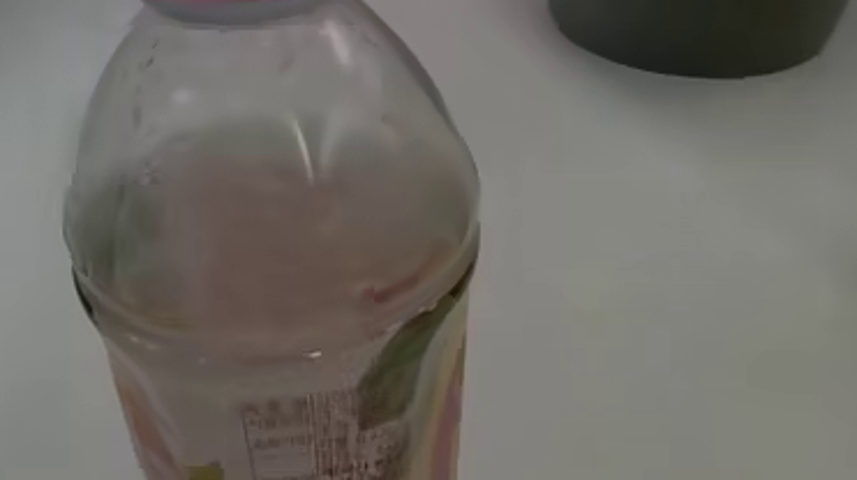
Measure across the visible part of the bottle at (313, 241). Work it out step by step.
Real size ≈ 6.2 cm
Endpoints: (66, 222), (474, 254)
Size in pixels = √((474 − 66)² + (254 − 222)²) = 409 px
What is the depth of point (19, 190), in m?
0.411
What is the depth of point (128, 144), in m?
0.123
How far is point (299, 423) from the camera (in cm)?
14.0
